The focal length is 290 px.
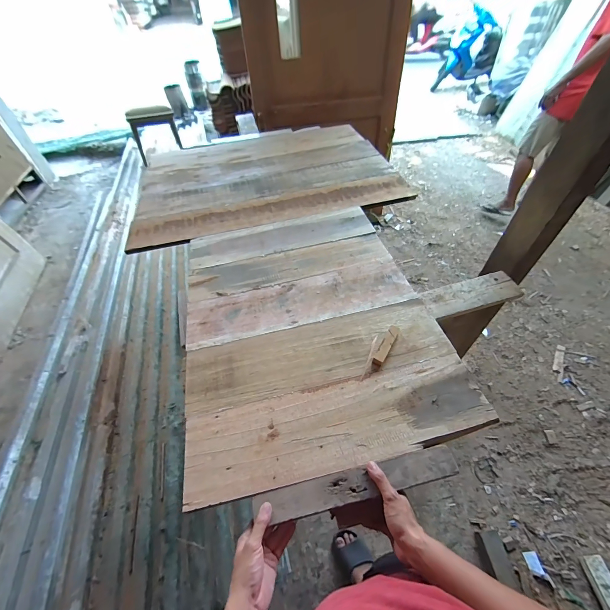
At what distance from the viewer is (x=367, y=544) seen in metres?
1.15

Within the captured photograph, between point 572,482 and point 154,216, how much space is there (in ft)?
6.88

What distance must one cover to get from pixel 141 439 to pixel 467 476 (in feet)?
4.70

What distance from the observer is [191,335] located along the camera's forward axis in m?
0.82

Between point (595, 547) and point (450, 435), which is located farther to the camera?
point (595, 547)

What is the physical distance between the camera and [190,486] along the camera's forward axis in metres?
0.58

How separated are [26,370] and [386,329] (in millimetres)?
2115

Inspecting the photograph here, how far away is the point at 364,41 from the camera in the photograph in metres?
1.85

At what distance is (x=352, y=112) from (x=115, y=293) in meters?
2.02

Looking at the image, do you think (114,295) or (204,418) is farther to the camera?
(114,295)

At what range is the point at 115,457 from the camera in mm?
1166

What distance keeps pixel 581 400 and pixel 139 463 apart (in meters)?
2.05

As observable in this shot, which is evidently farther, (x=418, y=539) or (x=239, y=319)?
(x=239, y=319)

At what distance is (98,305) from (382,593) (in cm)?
181.6

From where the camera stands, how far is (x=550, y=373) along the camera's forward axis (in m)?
1.54

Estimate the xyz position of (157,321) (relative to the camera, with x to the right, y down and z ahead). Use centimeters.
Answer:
(-85.3, 9.7, 169.4)

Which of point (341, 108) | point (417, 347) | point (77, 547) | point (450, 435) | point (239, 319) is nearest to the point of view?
point (450, 435)

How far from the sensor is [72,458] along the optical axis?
1.10 m

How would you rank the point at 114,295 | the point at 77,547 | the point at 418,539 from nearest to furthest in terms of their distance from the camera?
the point at 418,539
the point at 77,547
the point at 114,295

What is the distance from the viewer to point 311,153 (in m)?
1.50

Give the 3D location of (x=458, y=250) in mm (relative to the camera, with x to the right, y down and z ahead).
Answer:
(1169, -415, 2227)

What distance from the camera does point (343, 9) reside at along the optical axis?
173.8cm

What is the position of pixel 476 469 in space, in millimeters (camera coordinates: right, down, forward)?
(775, 746, 1325)
